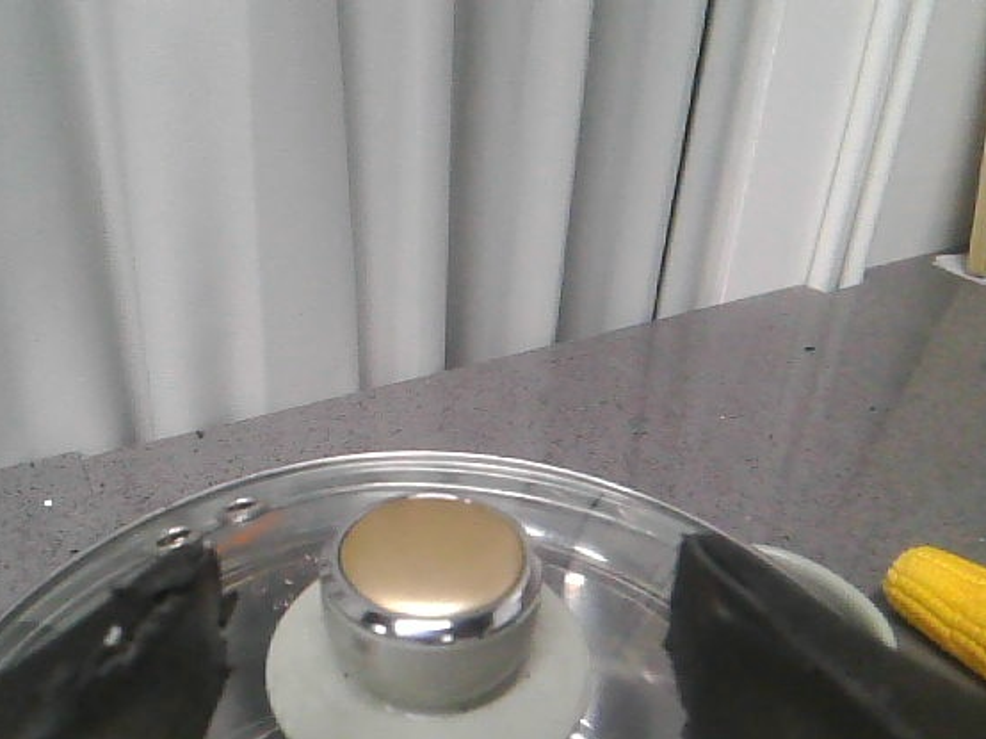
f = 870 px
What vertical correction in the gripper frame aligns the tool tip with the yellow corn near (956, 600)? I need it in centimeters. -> down 16.3 cm
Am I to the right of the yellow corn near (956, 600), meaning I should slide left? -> nope
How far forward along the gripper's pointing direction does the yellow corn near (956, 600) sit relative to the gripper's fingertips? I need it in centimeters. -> ~25.1 cm
